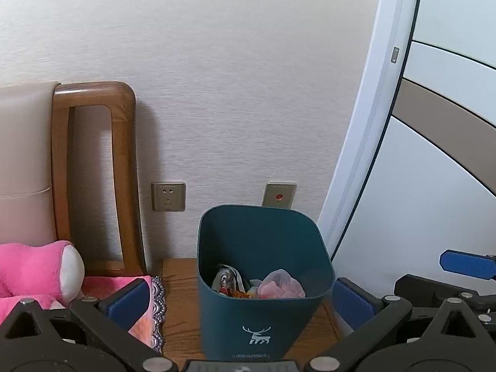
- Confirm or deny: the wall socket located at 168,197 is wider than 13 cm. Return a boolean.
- False
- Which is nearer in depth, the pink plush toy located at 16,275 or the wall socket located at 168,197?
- The pink plush toy.
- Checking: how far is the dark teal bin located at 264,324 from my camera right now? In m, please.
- Approx. 0.41 m.
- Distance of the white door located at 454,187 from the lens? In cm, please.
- Approx. 39 cm.
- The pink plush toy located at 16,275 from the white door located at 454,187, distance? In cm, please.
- Approx. 82 cm.
